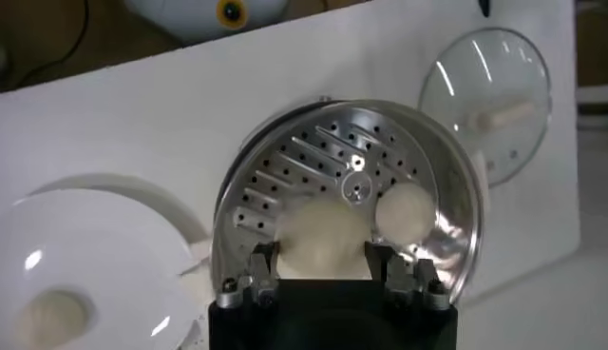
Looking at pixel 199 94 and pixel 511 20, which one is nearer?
pixel 199 94

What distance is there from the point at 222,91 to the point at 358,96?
217 millimetres

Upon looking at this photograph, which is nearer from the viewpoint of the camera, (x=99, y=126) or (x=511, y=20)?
(x=99, y=126)

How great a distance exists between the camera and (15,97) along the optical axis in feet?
1.321

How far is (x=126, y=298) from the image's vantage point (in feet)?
1.585

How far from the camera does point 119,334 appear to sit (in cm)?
49.2

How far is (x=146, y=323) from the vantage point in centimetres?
49.9

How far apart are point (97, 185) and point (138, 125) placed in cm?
10.6

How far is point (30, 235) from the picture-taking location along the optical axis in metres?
0.428

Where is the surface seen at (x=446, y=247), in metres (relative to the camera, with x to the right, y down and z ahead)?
(0.175, 0.090, 0.391)

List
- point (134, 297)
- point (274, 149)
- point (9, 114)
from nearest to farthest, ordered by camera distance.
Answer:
1. point (274, 149)
2. point (9, 114)
3. point (134, 297)

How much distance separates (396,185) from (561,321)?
457 millimetres

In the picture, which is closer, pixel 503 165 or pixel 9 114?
pixel 9 114

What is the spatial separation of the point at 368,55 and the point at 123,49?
893 mm

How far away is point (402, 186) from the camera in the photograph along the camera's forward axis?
381mm

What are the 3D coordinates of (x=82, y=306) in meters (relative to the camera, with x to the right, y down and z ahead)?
(-0.342, 0.198, 0.468)

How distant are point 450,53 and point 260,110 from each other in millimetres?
344

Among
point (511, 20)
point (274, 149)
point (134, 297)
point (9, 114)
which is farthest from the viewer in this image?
point (511, 20)

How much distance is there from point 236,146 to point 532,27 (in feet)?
1.886

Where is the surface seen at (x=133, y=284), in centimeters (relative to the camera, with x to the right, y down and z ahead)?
(-27.1, 16.9, 48.1)

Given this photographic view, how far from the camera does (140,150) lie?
1.475 ft

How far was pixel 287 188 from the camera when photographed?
360mm

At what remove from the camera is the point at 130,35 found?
39.71 inches
